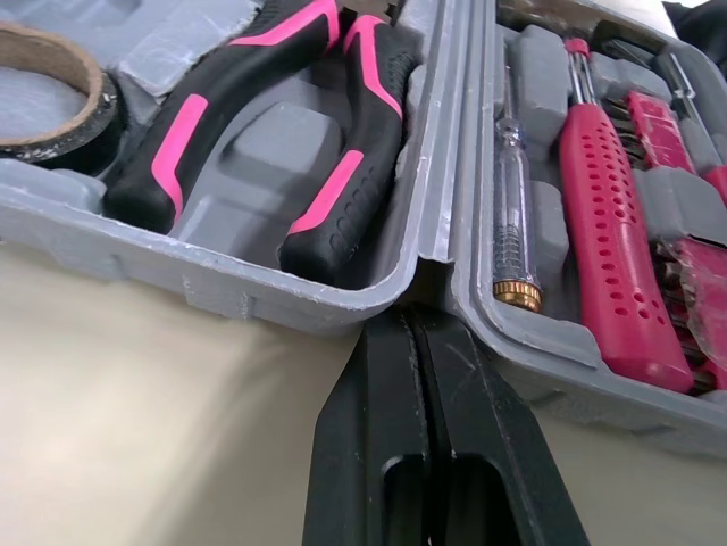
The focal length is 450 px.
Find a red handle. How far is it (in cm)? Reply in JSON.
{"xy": [625, 313], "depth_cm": 9.7}
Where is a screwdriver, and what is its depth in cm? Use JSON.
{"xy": [516, 287], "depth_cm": 9.5}
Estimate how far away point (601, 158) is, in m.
0.128
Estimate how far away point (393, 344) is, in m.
0.078
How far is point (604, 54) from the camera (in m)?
0.192
